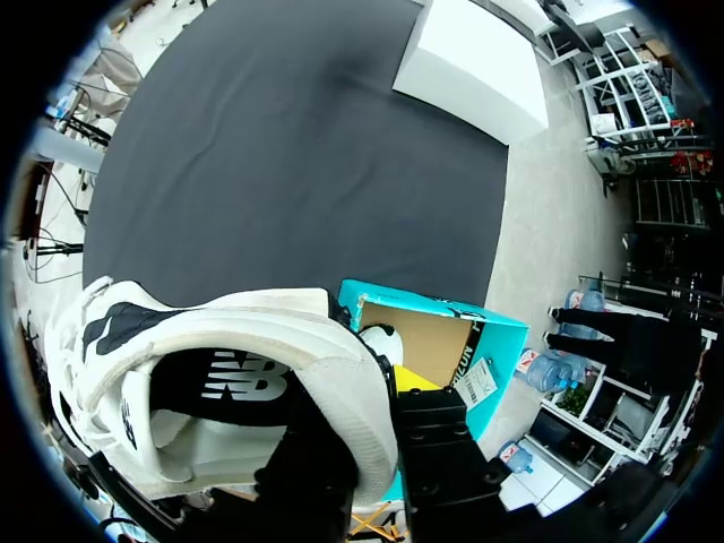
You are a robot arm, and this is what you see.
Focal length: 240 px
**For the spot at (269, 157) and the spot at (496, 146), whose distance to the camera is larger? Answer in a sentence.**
The spot at (496, 146) sits farther back.

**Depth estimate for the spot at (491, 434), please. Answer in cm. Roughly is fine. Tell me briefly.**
Approximately 172 cm.

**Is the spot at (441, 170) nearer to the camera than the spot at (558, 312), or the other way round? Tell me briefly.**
Should be the spot at (441, 170).

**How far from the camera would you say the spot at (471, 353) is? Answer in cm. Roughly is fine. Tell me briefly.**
45 cm or so.

